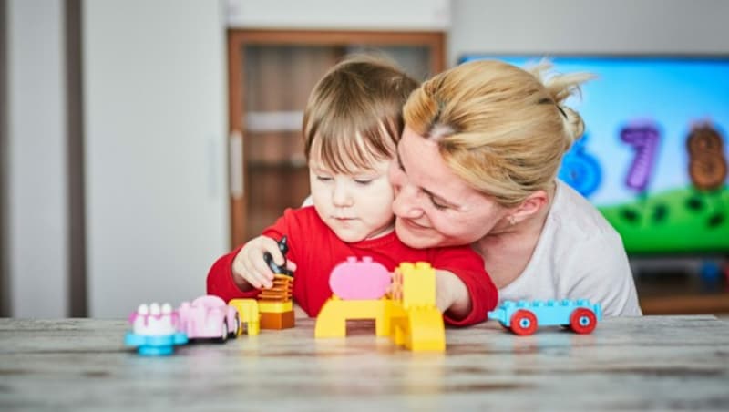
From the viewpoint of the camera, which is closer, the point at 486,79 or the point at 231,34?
the point at 486,79

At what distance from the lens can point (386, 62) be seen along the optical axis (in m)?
1.49

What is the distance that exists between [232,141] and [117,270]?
2.40ft

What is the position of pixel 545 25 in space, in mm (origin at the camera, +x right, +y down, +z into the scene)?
(880, -876, 4094)

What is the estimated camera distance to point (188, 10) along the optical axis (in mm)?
3516

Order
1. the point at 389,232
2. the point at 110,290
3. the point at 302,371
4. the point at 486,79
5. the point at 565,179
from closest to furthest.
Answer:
1. the point at 302,371
2. the point at 486,79
3. the point at 389,232
4. the point at 565,179
5. the point at 110,290

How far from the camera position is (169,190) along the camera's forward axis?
140 inches

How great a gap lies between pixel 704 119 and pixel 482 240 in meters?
2.74

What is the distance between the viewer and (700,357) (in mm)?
886

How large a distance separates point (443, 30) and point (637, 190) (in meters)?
1.11

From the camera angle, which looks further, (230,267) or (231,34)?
(231,34)

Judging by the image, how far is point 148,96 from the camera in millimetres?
3555

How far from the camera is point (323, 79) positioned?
144cm

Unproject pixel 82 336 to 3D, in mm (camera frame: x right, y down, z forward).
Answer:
(-350, 162, 1044)

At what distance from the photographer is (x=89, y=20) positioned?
11.6 feet

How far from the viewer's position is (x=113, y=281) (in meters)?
3.54

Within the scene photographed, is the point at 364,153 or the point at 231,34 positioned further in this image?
the point at 231,34

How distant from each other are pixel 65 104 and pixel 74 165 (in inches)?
11.2

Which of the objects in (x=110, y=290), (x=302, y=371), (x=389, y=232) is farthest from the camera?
(x=110, y=290)

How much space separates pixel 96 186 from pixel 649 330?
2.89 metres

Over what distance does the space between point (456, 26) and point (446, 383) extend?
346 centimetres

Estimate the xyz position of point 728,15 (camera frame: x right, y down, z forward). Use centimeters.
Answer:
(184, -96, 426)

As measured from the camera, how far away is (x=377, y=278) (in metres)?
1.11
